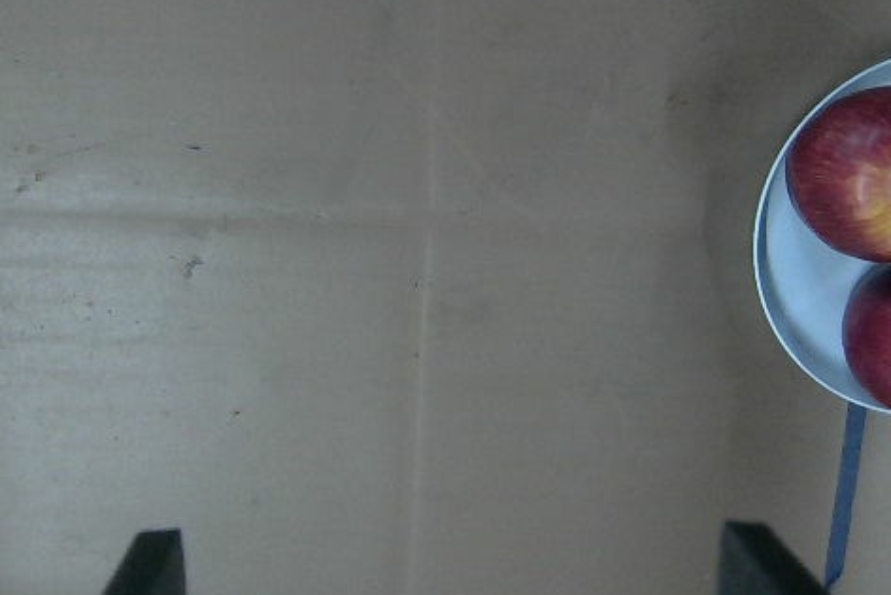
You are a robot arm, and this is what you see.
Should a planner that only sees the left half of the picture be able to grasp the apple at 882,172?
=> No.
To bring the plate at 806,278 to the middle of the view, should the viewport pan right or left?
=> Right.
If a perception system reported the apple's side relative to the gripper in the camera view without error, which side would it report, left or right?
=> Right.
